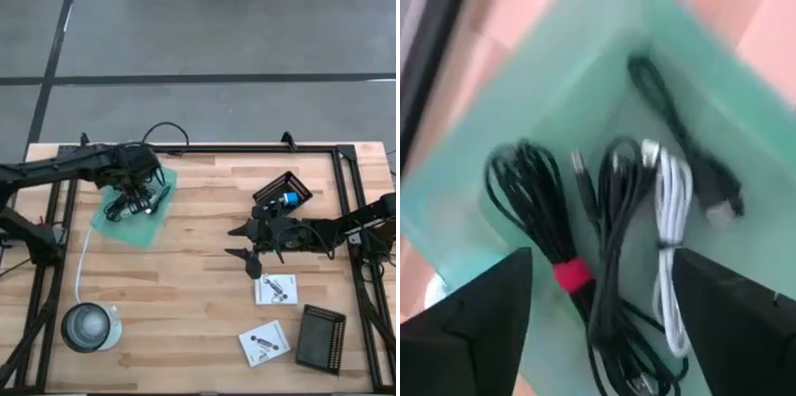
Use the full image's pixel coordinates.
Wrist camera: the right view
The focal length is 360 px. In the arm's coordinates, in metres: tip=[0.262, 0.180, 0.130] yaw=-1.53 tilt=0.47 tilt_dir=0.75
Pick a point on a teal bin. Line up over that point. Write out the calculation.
Teal bin: at (789, 155)
Going straight down, the gripper lands at: (652, 228)
Error right in the image ≈ 0.082 m
Error up in the image ≈ 0.046 m
Image right, in the arm's axes = (cos(yaw), sin(yaw)) = (cos(-1.53), sin(-1.53)) = (0.041, -0.999)
Image up, in the arm's axes = (-sin(yaw), cos(yaw)) = (0.999, 0.041)
Move = error right · image right + error up · image up = 0.082 · (0.041, -0.999) + 0.046 · (0.999, 0.041) = (0.049, -0.080) m
Goal = tip + move = (0.262, 0.180) + (0.049, -0.080) = (0.311, 0.100) m
Length of the move = √(0.049² + (-0.080)²) = 0.094 m
Lined up before moving (within 0.02 m)? 0.094 ≥ 0.02, so no
